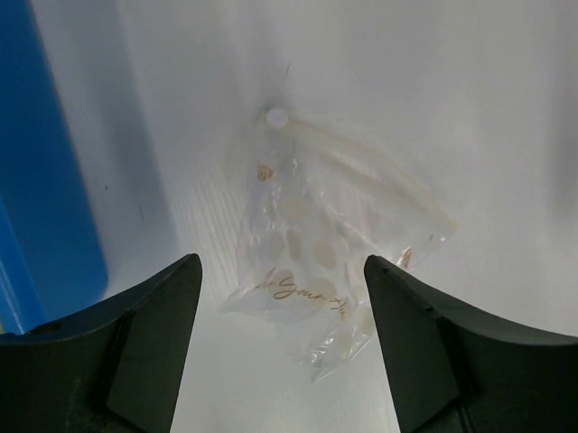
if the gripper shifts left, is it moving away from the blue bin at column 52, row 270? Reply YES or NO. NO.
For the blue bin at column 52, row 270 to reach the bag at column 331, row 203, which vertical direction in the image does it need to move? up
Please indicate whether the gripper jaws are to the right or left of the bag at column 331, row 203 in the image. left
